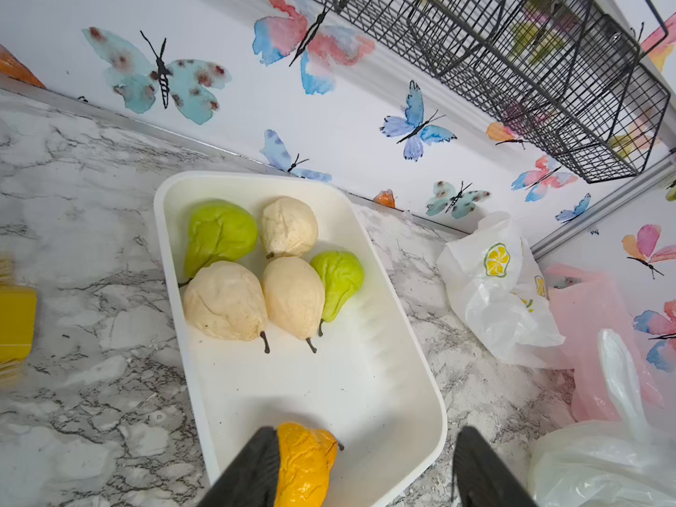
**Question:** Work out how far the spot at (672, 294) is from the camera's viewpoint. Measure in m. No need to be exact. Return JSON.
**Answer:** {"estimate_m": 0.61}

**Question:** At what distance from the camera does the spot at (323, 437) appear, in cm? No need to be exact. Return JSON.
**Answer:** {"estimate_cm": 31}

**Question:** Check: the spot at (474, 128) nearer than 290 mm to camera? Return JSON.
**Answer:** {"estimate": false}

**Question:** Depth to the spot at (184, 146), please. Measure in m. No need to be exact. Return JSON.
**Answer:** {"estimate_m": 0.47}

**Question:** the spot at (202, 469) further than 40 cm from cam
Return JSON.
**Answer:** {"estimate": false}

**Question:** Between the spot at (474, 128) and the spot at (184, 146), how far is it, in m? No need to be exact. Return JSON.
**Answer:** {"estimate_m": 0.46}

